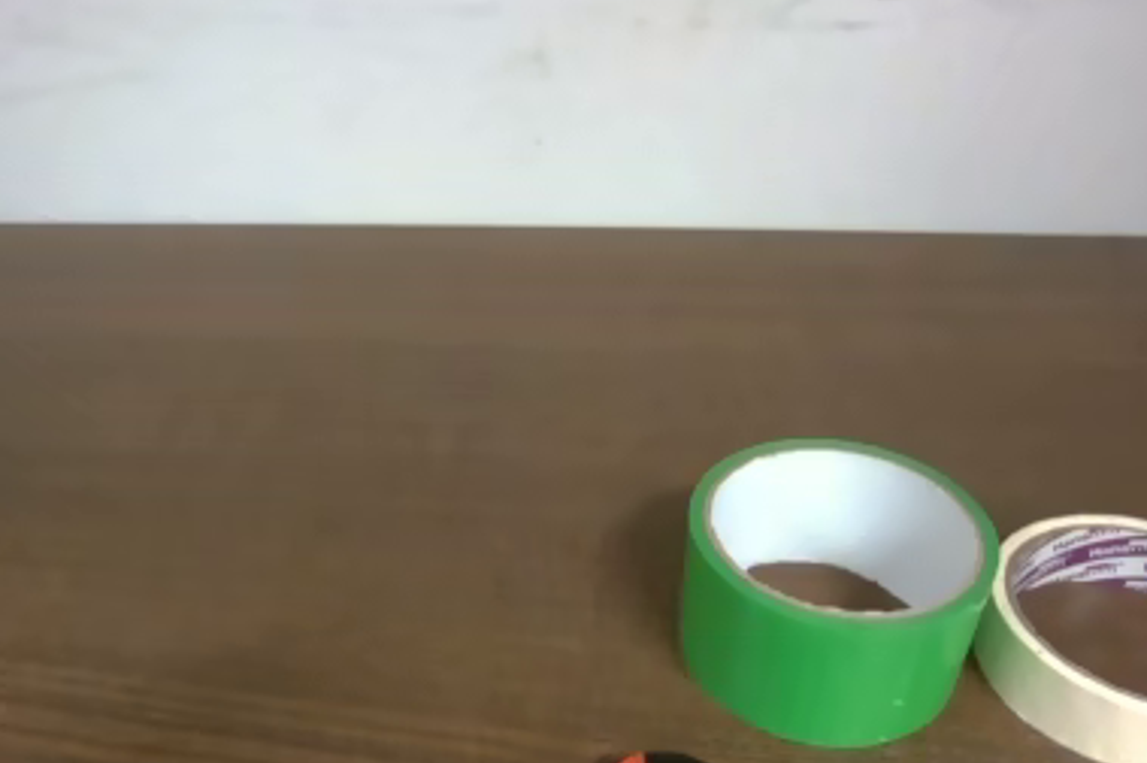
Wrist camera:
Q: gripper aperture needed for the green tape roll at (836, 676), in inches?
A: 3.2 inches
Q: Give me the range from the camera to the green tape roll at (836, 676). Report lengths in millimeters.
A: 273 millimeters
